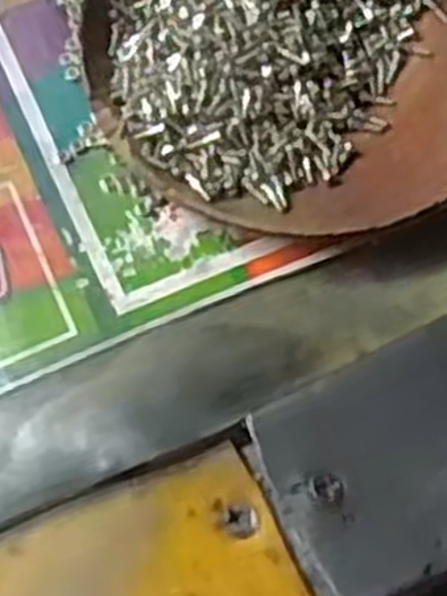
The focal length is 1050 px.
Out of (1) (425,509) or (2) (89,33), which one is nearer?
(1) (425,509)

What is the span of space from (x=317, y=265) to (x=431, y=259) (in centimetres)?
2.9

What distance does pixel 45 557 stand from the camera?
0.24m

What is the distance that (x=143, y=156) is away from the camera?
25.8 cm

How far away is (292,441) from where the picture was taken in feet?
0.80

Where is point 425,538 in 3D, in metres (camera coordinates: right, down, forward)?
(0.045, 0.053, 0.238)

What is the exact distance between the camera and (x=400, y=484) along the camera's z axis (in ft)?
0.79

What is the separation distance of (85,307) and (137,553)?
5.9 cm

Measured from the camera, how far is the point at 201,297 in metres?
0.26

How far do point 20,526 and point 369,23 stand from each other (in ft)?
0.51

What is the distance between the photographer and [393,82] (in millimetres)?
277

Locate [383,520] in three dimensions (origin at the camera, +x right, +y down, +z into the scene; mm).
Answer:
(35, 49, 239)

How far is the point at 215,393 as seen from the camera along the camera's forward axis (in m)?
0.25

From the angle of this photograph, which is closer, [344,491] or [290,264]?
[344,491]

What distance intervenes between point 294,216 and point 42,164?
7.0cm

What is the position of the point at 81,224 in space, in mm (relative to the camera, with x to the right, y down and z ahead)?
(-37, -19, 269)

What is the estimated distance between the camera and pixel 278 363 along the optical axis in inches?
10.12

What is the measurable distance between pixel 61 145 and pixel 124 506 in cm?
9.6

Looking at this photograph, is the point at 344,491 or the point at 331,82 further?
the point at 331,82

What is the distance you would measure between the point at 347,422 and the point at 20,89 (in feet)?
0.41

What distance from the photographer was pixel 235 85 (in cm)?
26.2
